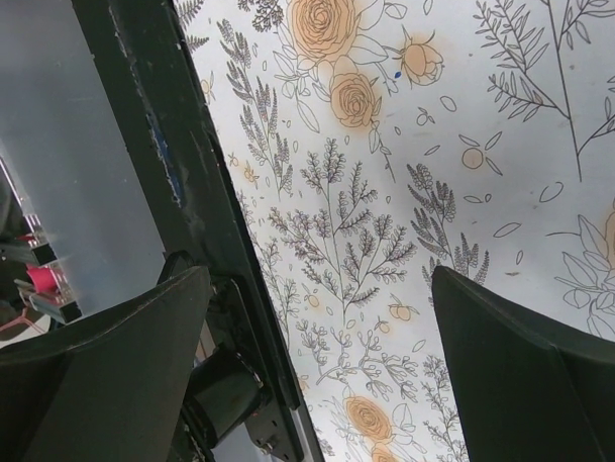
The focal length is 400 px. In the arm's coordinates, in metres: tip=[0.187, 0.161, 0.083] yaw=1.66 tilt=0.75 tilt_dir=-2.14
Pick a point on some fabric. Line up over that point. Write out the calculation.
Fabric: pixel (414, 123)
Spot straight below the gripper: (406, 211)
Offset right in the picture ≈ 0.001 m
Offset up in the picture ≈ 0.045 m
Picture right, in the arm's axes = (cos(yaw), sin(yaw)) = (cos(1.66), sin(1.66)) = (-0.089, 0.996)
Picture up, in the arm's axes = (-sin(yaw), cos(yaw)) = (-0.996, -0.089)
Move = offset right × picture right + offset up × picture up = 0.001 × (-0.089, 0.996) + 0.045 × (-0.996, -0.089) = (-0.045, -0.003) m
Target = tip + move = (0.187, 0.161) + (-0.045, -0.003) = (0.142, 0.158) m
Distance to move = √((-0.045)² + (-0.003)²) = 0.045 m
Lined up to begin with (within 0.02 m)? 0.045 ≥ 0.02, so no
